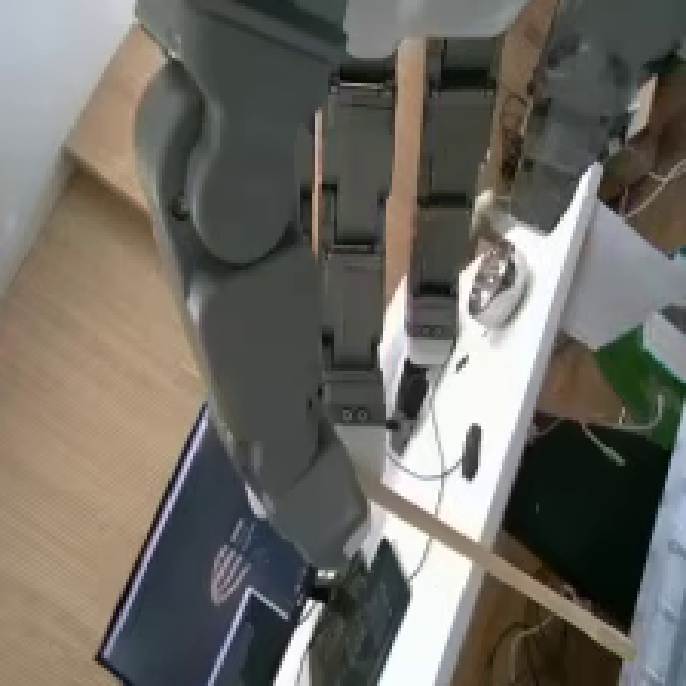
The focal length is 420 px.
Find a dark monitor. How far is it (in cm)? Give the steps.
Location: (200, 552)
Opposite edges: (144, 540), (299, 606)
Apparent size = √((299 − 144)² + (606 − 540)²) = 168 px
Real size ≈ 32.3 cm
Distance = focal length × real size / apparent size = 420 × 32.3 / 168 = 80.7 cm
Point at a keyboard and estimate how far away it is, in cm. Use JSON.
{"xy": [359, 620], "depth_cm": 70.1}
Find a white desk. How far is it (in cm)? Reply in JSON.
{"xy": [516, 369], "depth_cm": 58.6}
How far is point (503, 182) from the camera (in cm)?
304.2
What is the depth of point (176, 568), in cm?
82.2
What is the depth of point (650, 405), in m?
1.061
